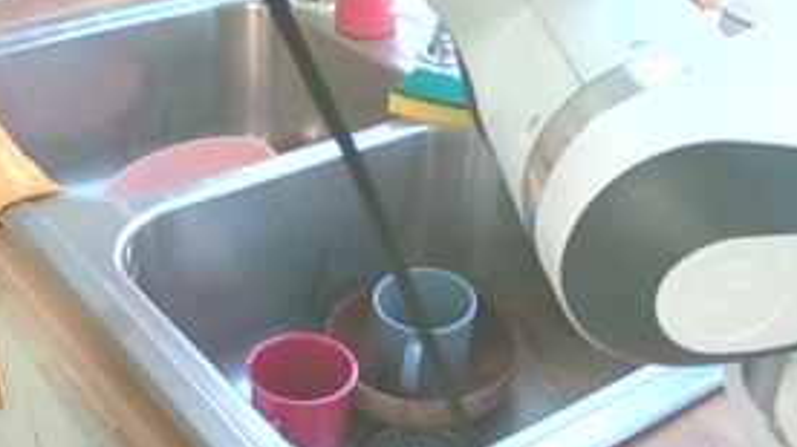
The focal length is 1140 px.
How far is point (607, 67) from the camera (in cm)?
36.8
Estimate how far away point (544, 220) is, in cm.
36.3
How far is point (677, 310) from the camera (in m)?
0.346
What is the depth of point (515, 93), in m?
0.403
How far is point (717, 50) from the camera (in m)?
0.350
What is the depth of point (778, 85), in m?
0.334
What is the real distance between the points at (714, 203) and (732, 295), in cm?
3.3
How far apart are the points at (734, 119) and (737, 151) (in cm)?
1.1
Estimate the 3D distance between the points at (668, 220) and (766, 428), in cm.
21.2
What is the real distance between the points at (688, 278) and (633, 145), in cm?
4.2
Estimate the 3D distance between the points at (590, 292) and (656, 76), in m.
0.070
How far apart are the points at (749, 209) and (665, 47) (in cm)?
7.2
